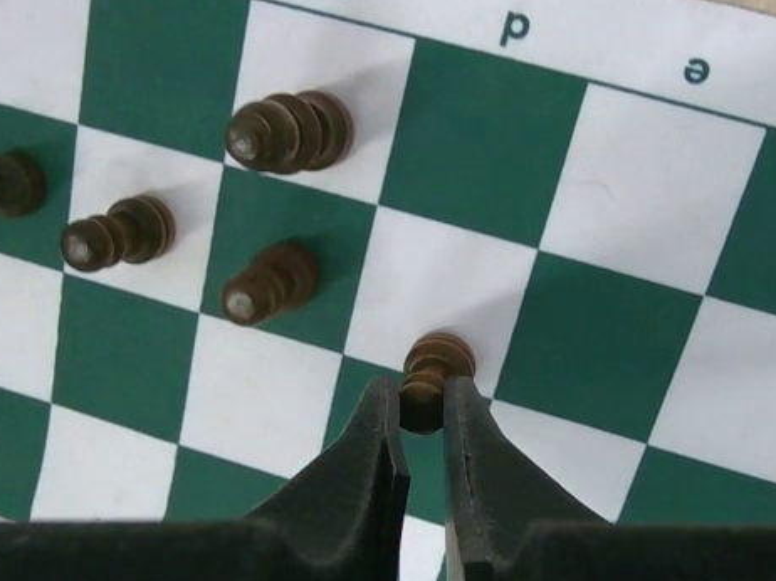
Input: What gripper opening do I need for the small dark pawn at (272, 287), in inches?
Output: Approximately 0.5 in.
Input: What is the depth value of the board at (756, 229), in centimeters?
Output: About 15.2 cm.
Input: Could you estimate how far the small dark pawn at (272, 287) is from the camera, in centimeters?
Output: 15.2 cm from the camera.
